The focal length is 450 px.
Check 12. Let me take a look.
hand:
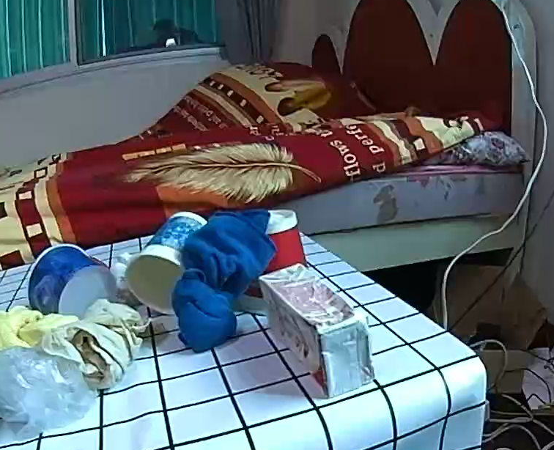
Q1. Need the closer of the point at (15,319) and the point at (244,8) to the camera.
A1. point at (15,319)

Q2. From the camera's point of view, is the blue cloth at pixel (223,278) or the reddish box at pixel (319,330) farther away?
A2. blue cloth

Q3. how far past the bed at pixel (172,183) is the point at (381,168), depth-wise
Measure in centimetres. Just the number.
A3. 12.6

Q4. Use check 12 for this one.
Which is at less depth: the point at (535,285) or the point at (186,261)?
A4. point at (186,261)

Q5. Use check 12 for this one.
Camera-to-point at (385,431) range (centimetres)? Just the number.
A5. 25.4

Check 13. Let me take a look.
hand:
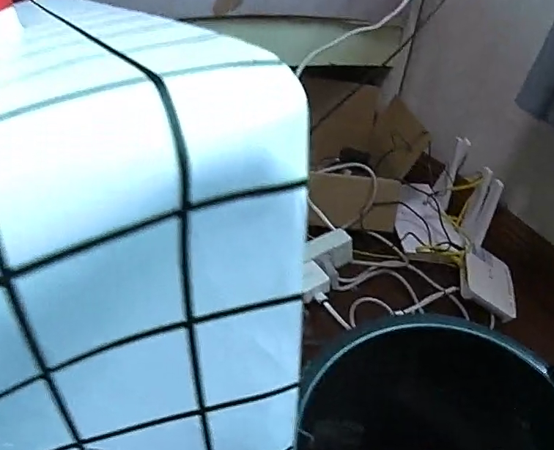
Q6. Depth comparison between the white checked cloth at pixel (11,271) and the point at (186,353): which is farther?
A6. point at (186,353)

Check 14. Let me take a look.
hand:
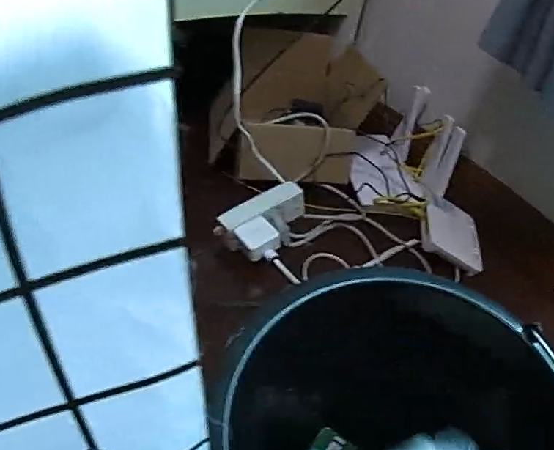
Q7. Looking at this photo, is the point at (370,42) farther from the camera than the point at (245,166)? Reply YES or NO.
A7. YES

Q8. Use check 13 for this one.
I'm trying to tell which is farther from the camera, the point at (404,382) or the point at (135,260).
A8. point at (404,382)

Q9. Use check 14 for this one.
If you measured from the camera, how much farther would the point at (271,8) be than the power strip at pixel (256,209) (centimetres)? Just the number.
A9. 14.7

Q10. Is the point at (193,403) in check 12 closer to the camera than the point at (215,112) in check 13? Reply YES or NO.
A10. NO

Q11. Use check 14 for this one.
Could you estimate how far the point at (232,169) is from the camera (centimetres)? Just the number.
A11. 79.5

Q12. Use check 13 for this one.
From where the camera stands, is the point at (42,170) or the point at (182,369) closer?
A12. point at (42,170)

